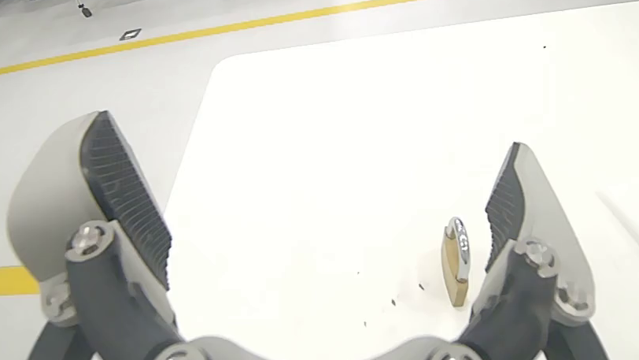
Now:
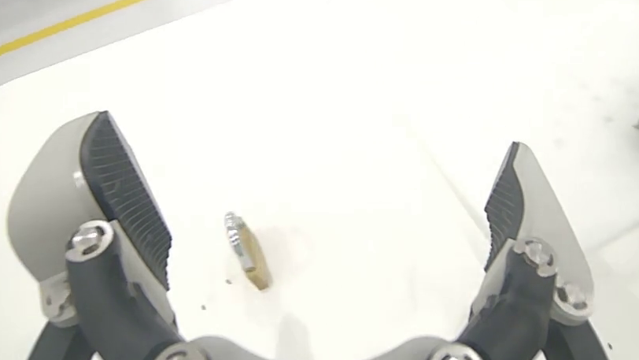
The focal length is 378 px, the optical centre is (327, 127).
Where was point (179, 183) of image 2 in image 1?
[380, 178]
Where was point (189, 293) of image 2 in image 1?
[380, 284]
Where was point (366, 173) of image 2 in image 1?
[585, 225]
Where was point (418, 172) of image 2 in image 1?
out of view
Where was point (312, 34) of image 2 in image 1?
[529, 71]
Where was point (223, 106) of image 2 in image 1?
[430, 119]
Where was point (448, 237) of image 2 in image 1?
out of view
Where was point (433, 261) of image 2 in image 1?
out of view
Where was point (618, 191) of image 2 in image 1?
out of view
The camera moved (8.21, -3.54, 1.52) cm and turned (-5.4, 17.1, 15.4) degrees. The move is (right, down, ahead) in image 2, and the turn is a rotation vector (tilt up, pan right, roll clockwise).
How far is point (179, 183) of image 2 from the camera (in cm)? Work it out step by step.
In image 1: (380, 178)
Lens distortion: small
With the camera's turn undone = (380, 178) rotated by (5.4, -17.1, -15.4) degrees = (274, 142)
Shift in x = 274 − 179 = 95 px
Pixels from centre = 274 − 327 = -53 px
Depth = (focal length × move right − pixels from centre × move ahead) ÷ shift = (378 × 8.21 − (-53) × 1.52) ÷ 95 = (3103.38 − (-80.56)) ÷ 95 = 3183.94 ÷ 95 = 33.5 cm
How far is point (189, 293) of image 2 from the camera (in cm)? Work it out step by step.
In image 1: (380, 284)
Lens distortion: small
With the camera's turn undone = (380, 284) rotated by (5.4, -17.1, -15.4) degrees = (301, 238)
Shift in x = 301 − 189 = 112 px
Pixels from centre = 301 − 327 = -26 px
Depth = (focal length × move right − pixels from centre × move ahead) ÷ shift = (378 × 8.21 − (-26) × 1.52) ÷ 112 = (3103.38 − (-39.52)) ÷ 112 = 3142.9 ÷ 112 = 28.1 cm
